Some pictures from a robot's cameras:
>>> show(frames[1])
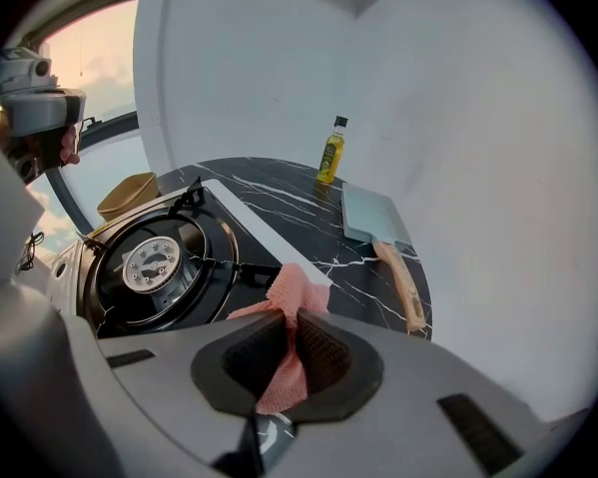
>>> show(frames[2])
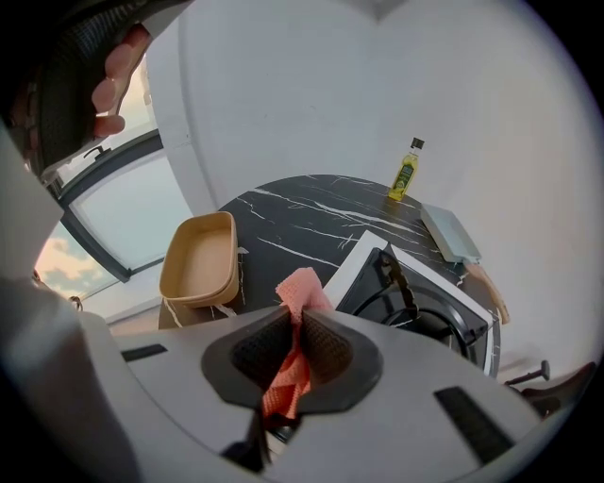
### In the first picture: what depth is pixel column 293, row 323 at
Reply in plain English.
About 0.100 metres from the camera.

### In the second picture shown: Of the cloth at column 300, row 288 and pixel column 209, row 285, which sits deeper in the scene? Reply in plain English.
Pixel column 209, row 285, by depth.

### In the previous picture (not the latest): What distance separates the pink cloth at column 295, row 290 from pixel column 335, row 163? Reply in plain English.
I'd say 0.447 metres.

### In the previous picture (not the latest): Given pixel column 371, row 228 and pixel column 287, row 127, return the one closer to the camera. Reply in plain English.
Pixel column 371, row 228 is closer to the camera.

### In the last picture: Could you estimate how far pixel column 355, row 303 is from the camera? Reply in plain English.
Roughly 0.125 metres.

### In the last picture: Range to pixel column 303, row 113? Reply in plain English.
Estimated at 0.544 metres.

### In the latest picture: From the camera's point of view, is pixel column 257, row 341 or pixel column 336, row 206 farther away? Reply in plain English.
I think pixel column 336, row 206.

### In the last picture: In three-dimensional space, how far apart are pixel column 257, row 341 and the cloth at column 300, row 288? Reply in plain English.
~0.052 metres

